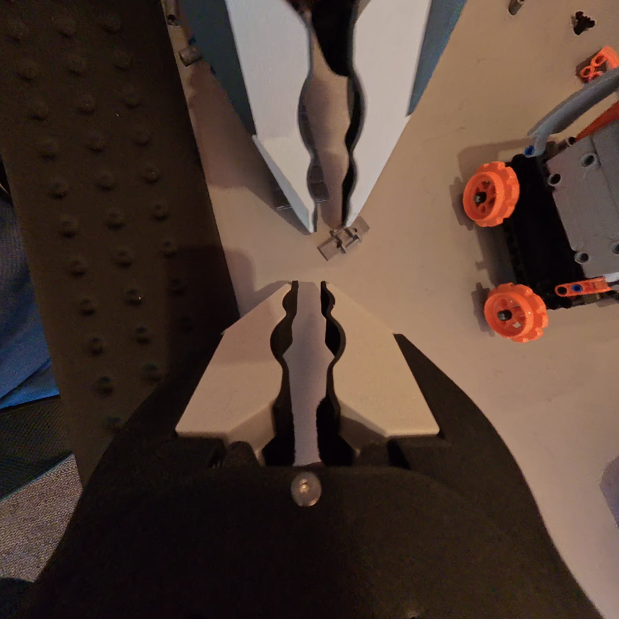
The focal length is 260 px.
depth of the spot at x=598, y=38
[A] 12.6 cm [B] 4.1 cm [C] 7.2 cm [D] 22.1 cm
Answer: [D]
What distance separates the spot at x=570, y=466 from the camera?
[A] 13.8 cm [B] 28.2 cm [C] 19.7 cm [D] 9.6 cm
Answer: [C]
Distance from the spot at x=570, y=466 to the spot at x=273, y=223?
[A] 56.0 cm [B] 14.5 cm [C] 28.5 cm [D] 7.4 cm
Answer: [C]
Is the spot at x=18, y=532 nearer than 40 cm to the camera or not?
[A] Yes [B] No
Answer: [B]
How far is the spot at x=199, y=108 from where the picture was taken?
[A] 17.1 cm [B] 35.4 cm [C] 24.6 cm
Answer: [A]
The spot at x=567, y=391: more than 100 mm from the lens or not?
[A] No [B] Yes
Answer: [B]
